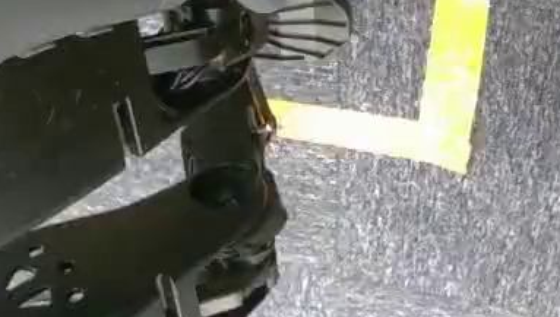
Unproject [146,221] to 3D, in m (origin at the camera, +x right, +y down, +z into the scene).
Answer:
(-0.086, 0.041, 0.436)

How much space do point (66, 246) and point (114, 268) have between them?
3.8 centimetres

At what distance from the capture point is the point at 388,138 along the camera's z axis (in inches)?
34.27

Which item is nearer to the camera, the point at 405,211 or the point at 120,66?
the point at 120,66

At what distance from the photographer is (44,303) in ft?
1.248

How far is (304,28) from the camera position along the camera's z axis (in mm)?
789

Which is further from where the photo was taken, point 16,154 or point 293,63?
point 293,63

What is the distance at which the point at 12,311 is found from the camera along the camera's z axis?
0.374 m

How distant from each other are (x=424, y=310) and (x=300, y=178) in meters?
0.318

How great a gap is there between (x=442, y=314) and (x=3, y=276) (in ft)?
2.647

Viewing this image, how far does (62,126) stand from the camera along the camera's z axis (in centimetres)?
29.2

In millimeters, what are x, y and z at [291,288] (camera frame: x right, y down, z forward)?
(25, 227, 1136)

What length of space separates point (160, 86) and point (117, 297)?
0.414 feet

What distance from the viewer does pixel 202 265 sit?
40.8 centimetres

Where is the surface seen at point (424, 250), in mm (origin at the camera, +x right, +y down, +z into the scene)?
(226, 143, 978)

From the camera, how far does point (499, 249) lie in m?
0.928

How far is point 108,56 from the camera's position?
302 millimetres

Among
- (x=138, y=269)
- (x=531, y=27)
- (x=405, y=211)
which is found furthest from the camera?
(x=405, y=211)

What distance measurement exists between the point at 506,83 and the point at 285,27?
286mm

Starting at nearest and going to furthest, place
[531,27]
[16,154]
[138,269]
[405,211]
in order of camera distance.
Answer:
[16,154] < [138,269] < [531,27] < [405,211]

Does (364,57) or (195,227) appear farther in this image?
(364,57)

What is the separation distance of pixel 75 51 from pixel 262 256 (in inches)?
8.36

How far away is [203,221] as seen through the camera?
1.435 ft
